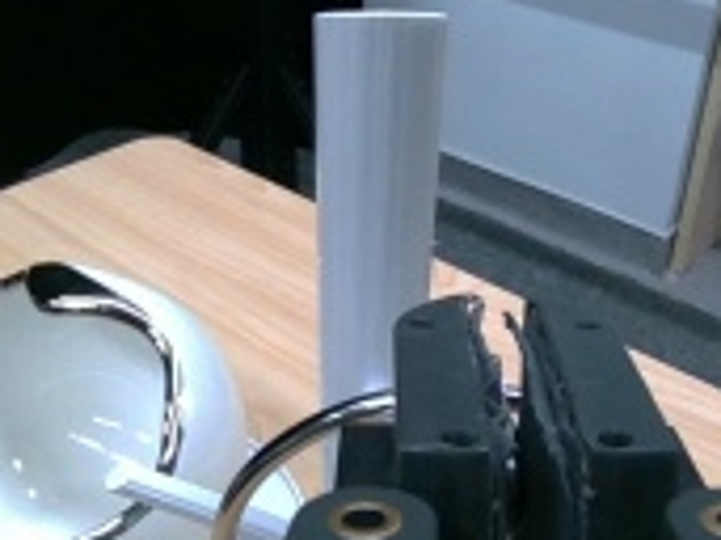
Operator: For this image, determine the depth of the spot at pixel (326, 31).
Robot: 0.13 metres
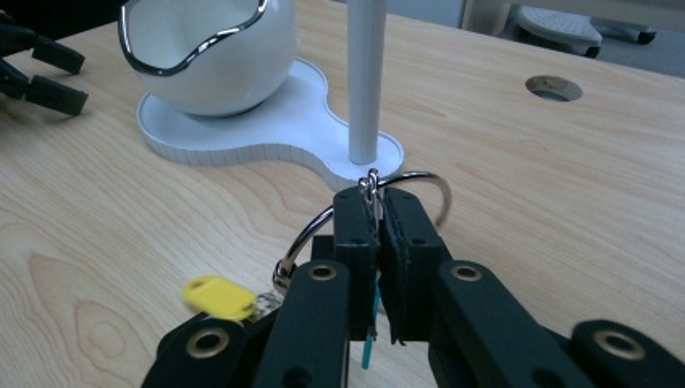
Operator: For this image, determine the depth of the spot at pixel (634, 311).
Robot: 0.18 metres
